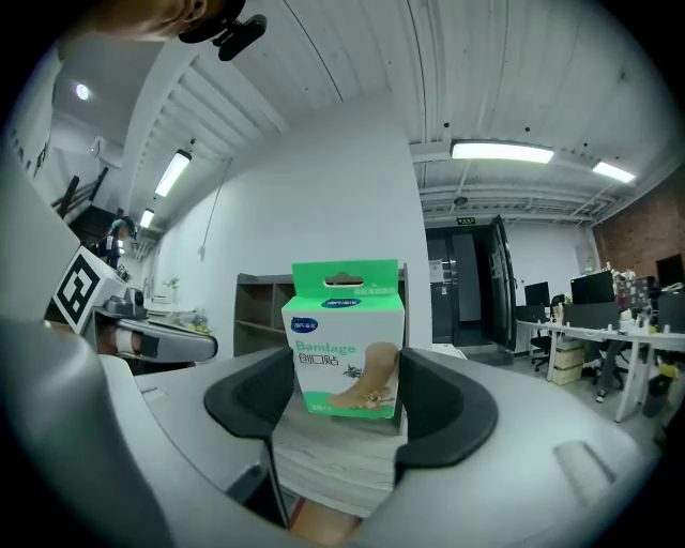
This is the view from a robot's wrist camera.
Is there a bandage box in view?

Yes.

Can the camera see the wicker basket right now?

No.

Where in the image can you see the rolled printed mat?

This image doesn't seem to have a rolled printed mat in it.

